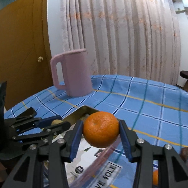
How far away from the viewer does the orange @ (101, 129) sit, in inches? 3.9 in
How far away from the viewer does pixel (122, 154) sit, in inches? 7.2 in
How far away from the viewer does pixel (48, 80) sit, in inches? 41.7 in
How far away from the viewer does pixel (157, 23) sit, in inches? 42.0 in
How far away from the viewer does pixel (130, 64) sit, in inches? 49.2 in
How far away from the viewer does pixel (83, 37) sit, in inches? 36.2 in
